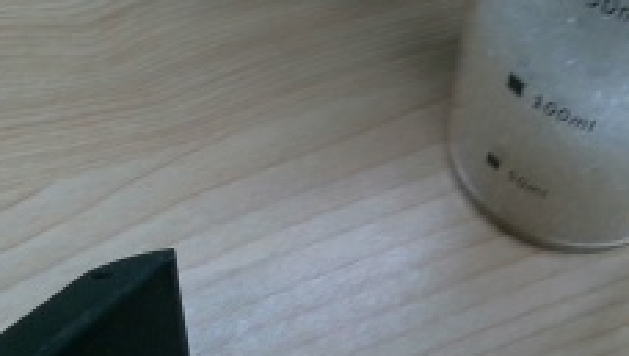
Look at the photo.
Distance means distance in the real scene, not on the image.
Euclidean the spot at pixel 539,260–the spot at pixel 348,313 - 47 millimetres
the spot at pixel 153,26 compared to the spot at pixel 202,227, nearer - the spot at pixel 202,227
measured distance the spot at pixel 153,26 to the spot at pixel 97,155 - 44 millimetres
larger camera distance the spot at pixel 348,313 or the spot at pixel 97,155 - the spot at pixel 97,155
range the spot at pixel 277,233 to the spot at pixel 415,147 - 42 millimetres
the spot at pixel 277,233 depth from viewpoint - 147 millimetres
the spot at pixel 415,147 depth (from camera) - 157 millimetres
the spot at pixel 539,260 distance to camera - 137 millimetres
